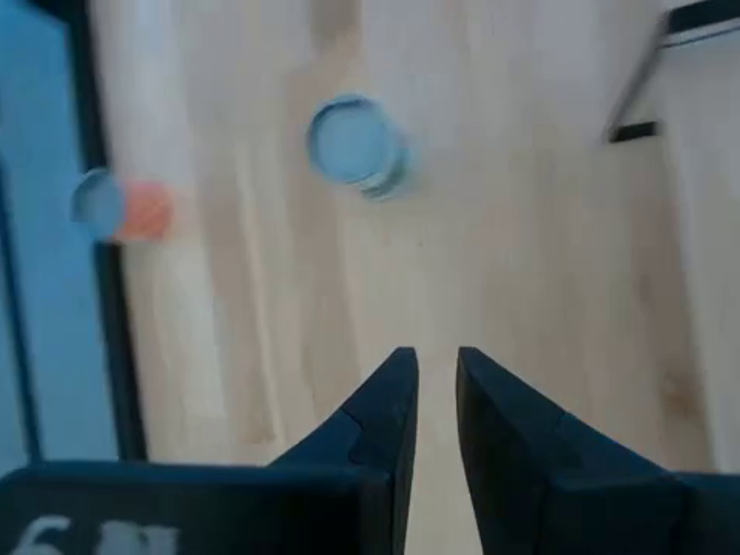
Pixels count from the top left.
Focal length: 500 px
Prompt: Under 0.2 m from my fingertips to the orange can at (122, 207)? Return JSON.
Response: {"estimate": false}

